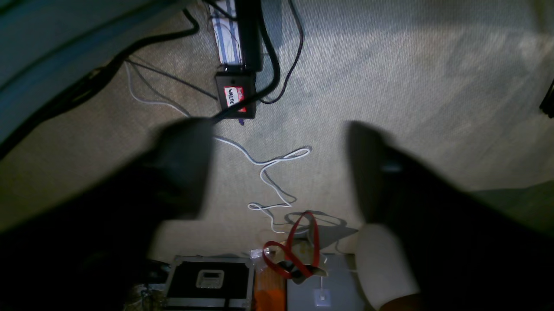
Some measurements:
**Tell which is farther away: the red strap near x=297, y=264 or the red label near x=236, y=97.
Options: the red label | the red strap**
the red strap

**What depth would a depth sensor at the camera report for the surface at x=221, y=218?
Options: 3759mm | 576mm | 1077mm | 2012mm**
1077mm

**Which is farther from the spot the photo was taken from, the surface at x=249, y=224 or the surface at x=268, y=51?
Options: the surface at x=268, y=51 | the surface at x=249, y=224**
the surface at x=249, y=224

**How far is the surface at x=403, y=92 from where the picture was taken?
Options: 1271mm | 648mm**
648mm

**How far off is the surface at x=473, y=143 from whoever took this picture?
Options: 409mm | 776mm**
776mm

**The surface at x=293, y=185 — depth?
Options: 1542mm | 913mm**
913mm

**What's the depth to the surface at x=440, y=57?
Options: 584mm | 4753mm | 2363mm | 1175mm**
584mm

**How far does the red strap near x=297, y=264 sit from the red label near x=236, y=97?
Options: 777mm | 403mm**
777mm

